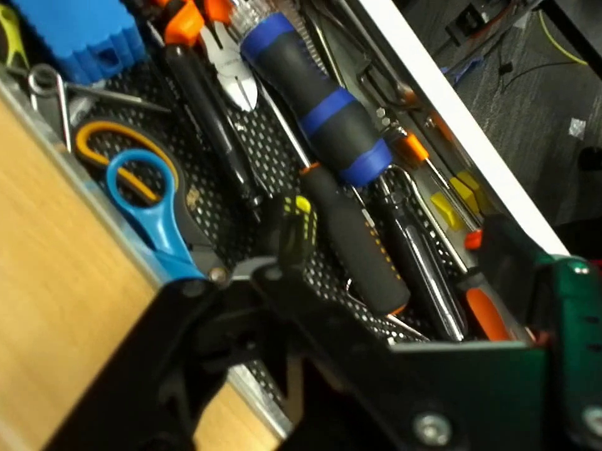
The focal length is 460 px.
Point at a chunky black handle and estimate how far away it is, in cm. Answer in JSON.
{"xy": [320, 101], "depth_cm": 34.2}
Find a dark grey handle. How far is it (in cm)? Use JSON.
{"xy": [360, 247], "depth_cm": 36.4}
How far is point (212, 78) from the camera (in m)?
0.34
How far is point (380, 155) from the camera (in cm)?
35.0
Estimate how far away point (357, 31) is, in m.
0.35
